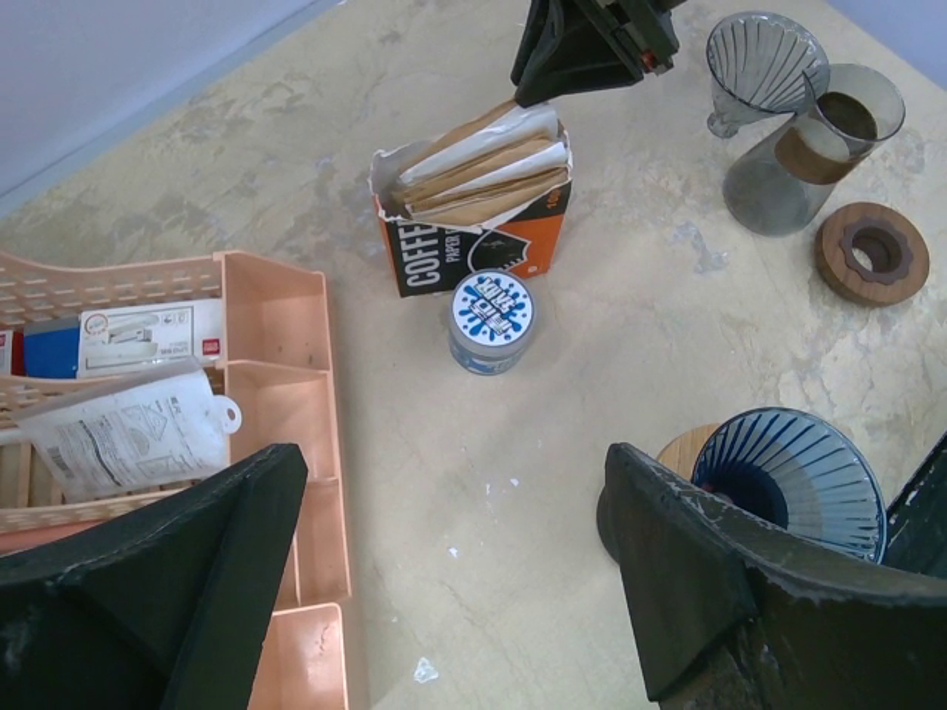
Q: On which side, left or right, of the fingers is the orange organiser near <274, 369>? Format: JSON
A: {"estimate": "left"}
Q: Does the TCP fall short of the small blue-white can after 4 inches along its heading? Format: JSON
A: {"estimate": true}
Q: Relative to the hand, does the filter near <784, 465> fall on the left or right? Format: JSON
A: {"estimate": "right"}
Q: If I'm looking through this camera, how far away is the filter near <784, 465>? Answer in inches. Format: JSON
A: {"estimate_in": 12.2}
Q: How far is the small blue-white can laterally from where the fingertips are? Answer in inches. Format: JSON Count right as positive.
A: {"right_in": 0.7}
